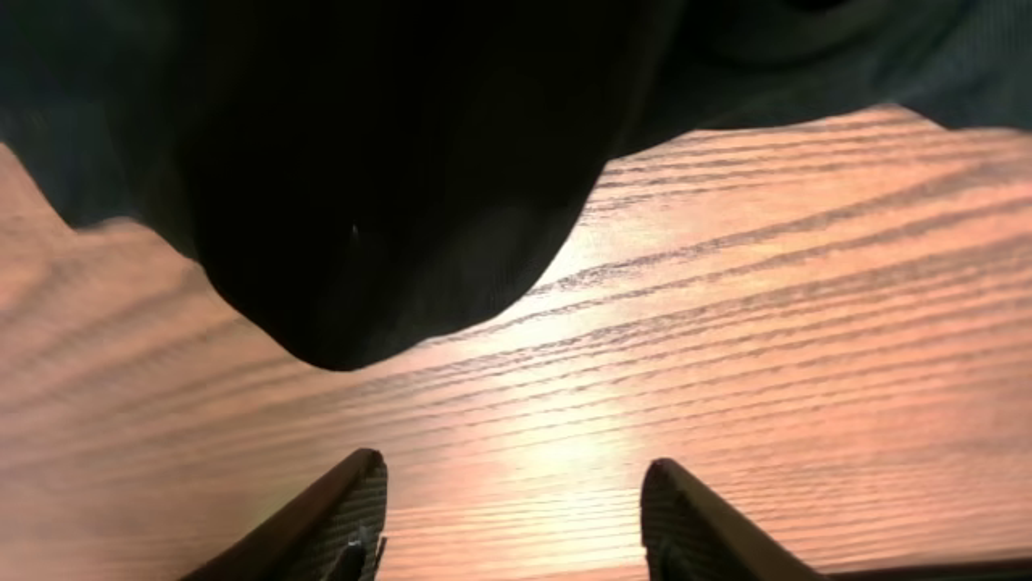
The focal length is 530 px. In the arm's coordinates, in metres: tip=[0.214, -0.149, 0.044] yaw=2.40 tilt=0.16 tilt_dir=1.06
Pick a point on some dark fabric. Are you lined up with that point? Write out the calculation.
Dark fabric: pixel (357, 146)
Spot straight below the gripper: (507, 306)
Offset right in the picture ≈ -0.031 m
Offset up in the picture ≈ 0.043 m
Picture right, in the arm's axes = (cos(yaw), sin(yaw)) = (cos(2.40), sin(2.40)) = (-0.737, 0.675)
Picture up, in the arm's axes = (-sin(yaw), cos(yaw)) = (-0.675, -0.737)
Move = offset right · picture right + offset up · picture up = -0.031 · (-0.737, 0.675) + 0.043 · (-0.675, -0.737) = (-0.006, -0.053) m
Target = tip + move = (0.214, -0.149) + (-0.006, -0.053) = (0.208, -0.202) m
Length of the move = √((-0.006)² + (-0.053)²) = 0.053 m
Lined up (within 0.02 m)? 0.053 ≥ 0.02, so no
